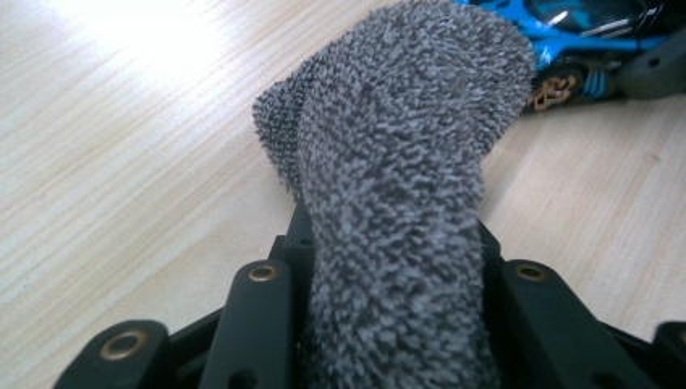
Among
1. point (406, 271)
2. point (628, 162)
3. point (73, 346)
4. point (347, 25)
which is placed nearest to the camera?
point (406, 271)

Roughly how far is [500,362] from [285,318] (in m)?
0.042

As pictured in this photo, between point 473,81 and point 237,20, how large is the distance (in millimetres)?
145

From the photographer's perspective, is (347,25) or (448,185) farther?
(347,25)

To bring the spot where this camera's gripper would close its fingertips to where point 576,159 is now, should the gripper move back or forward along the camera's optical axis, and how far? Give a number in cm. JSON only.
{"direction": "forward", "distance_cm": 2.0}

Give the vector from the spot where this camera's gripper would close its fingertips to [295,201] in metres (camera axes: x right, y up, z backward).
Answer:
(-0.027, 0.005, -0.012)

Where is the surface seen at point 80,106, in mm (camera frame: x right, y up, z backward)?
(-118, 40, -156)

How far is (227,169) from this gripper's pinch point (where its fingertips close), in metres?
0.063

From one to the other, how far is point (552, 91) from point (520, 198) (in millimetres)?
44

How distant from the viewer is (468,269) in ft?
0.213

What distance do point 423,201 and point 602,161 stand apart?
109 millimetres

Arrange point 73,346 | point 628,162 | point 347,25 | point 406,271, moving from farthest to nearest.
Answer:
1. point 347,25
2. point 628,162
3. point 73,346
4. point 406,271

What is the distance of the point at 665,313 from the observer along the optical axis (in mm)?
108

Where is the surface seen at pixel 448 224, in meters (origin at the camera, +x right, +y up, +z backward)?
(0.019, -0.005, -0.065)

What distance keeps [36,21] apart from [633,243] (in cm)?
28.9

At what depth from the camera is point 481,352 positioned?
0.063m

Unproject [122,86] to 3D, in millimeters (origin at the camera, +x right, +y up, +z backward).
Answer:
(-102, 50, -161)

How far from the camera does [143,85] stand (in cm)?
16.1

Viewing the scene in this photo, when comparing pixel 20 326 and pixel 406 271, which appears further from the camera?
pixel 20 326

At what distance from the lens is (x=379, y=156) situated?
0.227 feet

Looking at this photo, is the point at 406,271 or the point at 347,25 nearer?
the point at 406,271

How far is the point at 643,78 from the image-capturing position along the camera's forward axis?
4.79 inches

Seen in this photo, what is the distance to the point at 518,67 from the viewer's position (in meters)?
0.088

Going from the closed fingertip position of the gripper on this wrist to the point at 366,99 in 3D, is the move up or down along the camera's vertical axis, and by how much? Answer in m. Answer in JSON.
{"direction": "up", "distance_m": 0.028}

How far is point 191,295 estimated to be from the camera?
115 mm

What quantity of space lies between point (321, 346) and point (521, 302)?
0.038 m

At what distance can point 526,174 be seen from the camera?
13.1 centimetres
